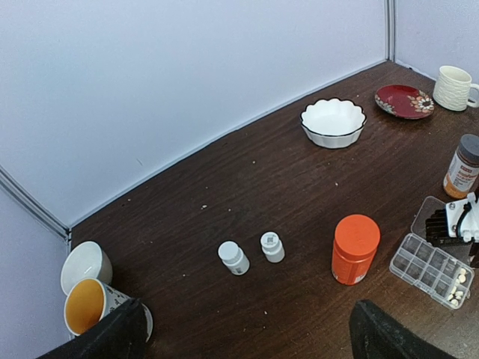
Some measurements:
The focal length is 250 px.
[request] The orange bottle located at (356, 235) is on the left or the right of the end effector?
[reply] Right.
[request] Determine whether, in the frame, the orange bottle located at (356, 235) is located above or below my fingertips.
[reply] Above.
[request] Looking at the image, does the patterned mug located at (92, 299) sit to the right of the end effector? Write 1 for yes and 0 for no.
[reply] 0
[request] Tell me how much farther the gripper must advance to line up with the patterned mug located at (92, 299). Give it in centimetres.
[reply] About 13.9 centimetres.
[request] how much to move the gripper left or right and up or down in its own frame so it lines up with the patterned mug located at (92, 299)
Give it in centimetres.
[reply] Left: 23.0 centimetres, down: 18.8 centimetres.
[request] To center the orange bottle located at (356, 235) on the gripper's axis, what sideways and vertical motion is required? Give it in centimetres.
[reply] Right: 11.7 centimetres, down: 6.6 centimetres.
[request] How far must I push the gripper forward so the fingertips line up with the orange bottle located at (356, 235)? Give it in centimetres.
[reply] About 14.8 centimetres.
